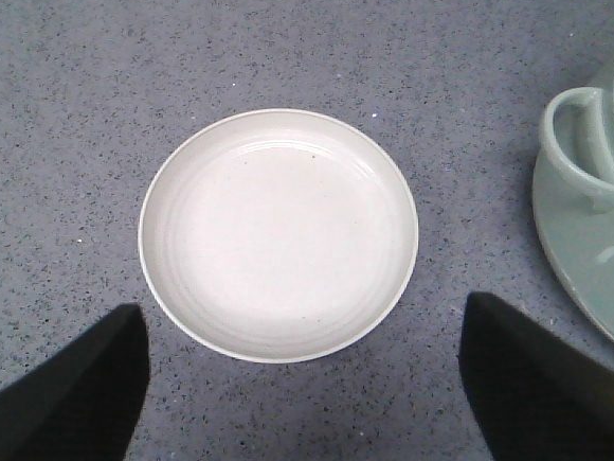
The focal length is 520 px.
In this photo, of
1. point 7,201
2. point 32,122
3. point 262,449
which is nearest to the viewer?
point 262,449

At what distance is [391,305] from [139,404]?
24.7cm

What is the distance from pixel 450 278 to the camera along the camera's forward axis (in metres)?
0.38

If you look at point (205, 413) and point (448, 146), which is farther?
point (448, 146)

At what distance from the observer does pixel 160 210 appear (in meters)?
0.38

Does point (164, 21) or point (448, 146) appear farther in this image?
point (164, 21)

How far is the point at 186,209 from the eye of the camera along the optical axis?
387 millimetres

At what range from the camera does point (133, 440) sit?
314 millimetres

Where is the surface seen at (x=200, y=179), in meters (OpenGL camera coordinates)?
(-0.080, 0.038, -0.396)

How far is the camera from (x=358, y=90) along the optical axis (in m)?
0.45

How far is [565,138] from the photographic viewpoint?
0.32 m

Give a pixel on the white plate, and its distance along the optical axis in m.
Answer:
(278,235), 0.383 m

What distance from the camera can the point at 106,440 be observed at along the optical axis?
3.54 inches

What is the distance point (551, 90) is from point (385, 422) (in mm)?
314

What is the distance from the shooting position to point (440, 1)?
0.51m

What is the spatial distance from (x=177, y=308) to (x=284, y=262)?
7.9cm

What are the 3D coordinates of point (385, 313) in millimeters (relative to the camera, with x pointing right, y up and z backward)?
(50, -52, -340)

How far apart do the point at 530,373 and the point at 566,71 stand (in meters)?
0.46
